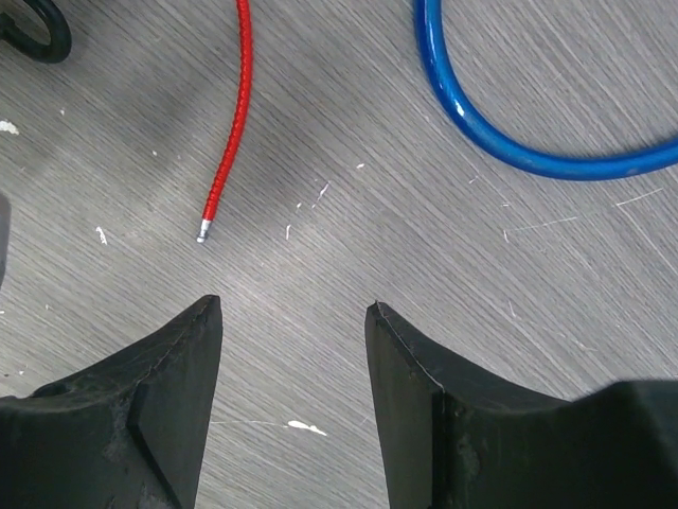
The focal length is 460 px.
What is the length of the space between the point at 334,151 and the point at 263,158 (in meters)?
0.036

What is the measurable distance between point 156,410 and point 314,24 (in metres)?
0.193

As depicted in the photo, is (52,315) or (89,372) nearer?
(89,372)

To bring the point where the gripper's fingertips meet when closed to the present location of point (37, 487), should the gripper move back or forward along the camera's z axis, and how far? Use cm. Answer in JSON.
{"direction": "back", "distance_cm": 10.0}

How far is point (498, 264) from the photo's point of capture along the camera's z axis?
0.905 ft

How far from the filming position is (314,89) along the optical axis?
22.4cm

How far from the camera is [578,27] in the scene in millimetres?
239

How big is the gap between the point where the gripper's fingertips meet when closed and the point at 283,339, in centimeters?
12.2

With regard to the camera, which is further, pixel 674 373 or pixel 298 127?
pixel 674 373

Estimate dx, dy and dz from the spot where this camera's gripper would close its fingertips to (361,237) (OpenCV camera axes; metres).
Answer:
(0.027, -0.027, 0.105)

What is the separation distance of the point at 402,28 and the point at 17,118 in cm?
18.7

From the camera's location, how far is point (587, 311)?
0.300 metres

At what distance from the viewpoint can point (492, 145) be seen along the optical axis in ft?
0.792

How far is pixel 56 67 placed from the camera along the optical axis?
7.79 inches

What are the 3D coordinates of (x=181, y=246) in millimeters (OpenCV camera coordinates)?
(-83, -4, 236)

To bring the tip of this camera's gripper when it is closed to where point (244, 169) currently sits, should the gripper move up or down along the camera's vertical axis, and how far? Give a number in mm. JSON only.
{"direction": "up", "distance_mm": 61}

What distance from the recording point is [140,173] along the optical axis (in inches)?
8.66

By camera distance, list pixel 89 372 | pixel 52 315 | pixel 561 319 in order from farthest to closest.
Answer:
pixel 561 319
pixel 52 315
pixel 89 372

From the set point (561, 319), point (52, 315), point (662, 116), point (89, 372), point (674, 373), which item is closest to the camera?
point (89, 372)

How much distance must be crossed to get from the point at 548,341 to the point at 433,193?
0.130 m

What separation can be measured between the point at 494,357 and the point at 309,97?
196 millimetres

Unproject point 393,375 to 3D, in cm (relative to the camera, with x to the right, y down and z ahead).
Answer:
(1.2, 2.7, 10.2)

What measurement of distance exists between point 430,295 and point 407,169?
0.251ft

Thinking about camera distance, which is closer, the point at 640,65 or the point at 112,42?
the point at 112,42

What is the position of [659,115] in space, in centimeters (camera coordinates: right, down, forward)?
(17.5, -7.6, 26.4)

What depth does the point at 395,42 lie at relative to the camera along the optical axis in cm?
22.4

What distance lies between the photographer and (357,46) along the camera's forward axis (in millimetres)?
221
